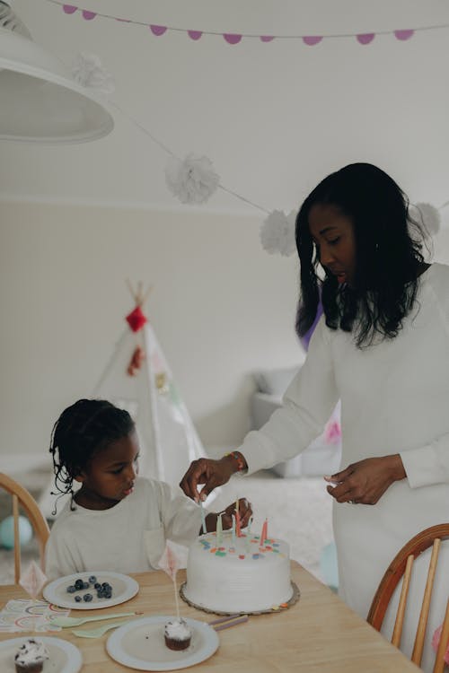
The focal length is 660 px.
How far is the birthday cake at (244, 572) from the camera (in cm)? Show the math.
Edge pixels: (182, 590), (293, 590)
True size ≈ 19.6 cm
Apparent size = 293 - 182 = 111 px
Depth = focal length × true size / apparent size = 660 × 19.6 / 111 = 116.5 cm
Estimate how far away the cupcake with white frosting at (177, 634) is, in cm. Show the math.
Edge pixels: (178, 618), (178, 651)
True size ≈ 4.9 cm
Apparent size = 651 - 618 = 33 px
Depth = focal length × true size / apparent size = 660 × 4.9 / 33 = 98.0 cm
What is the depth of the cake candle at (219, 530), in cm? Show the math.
Edge pixels: (219, 514), (218, 546)
True size ≈ 6.3 cm
Apparent size = √((219 - 218)² + (546 - 514)²) = 32 px
Depth = focal length × true size / apparent size = 660 × 6.3 / 32 = 129.9 cm
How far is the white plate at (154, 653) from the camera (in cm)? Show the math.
Edge pixels: (105, 643), (219, 643)
True size ≈ 17.5 cm
Apparent size = 219 - 105 = 114 px
Depth = focal length × true size / apparent size = 660 × 17.5 / 114 = 101.3 cm
